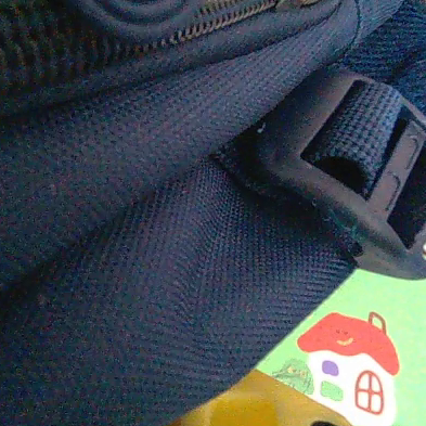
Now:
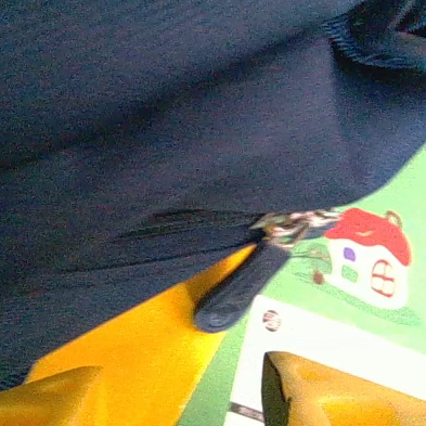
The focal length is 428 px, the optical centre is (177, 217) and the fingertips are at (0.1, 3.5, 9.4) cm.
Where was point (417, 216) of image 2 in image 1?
[403, 319]
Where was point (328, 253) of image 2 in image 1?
[308, 369]
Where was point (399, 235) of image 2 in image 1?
[383, 340]
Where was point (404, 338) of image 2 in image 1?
out of view
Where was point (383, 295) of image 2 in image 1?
[370, 413]
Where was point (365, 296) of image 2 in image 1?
[351, 416]
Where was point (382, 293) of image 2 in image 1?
[369, 410]
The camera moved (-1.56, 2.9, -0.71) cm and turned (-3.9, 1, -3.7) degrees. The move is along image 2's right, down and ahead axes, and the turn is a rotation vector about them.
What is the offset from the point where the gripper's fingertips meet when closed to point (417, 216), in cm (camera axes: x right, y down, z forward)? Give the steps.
Same point in image 1: (403, 319)
Lens distortion: small
Without the rotation = (403, 319) rotated by (3.9, -1, 3.7) degrees = (384, 302)
Disparity in y = 302 − 216 = 86 px
Pixels from centre = 302 − 217 = 85 px
Depth = (focal length × move down − pixels from centre × move ahead) ÷ disparity = (428 × 2.9 − 85 × (-0.71)) ÷ 86 = (1241.2 − (-60.35)) ÷ 86 = 1301.55 ÷ 86 = 15.1 cm
Right of the camera = (x − centre x) × depth ÷ focal length = (417 − 177) × 15.1 ÷ 428 = 8.5 cm
Down from the camera = (y − centre y) × depth ÷ focal length = (216 − 217) × 15.1 ÷ 428 = 0.0 cm
From the fingertips = (right, down, depth) − fingertips = (8.5, 0.0, 15.1) − (0.1, 3.5, 9.4) = (8.4, -3.5, 5.7) cm
Would closing now pinch that exact spot? no
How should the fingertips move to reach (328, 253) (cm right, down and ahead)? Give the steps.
Same point in image 1: (308, 369)
Lens distortion: small
Without the rotation = (308, 369) rotated by (3.9, -1, 3.7) degrees = (288, 344)
Disparity in y = 344 − 253 = 91 px
Pixels from centre = 344 − 217 = 127 px
Depth = (focal length × move down − pixels from centre × move ahead) ÷ disparity = (428 × 2.9 − 127 × (-0.71)) ÷ 91 = (1241.2 − (-90.17)) ÷ 91 = 1331.37 ÷ 91 = 14.6 cm
Right of the camera = (x − centre x) × depth ÷ focal length = (328 − 177) × 14.6 ÷ 428 = 5.2 cm
Down from the camera = (y − centre y) × depth ÷ focal length = (253 − 217) × 14.6 ÷ 428 = 1.2 cm
From the fingertips = (right, down, depth) − fingertips = (5.2, 1.2, 14.6) − (0.1, 3.5, 9.4) = (5.1, -2.3, 5.2) cm
Would closing now pinch that exact spot? no
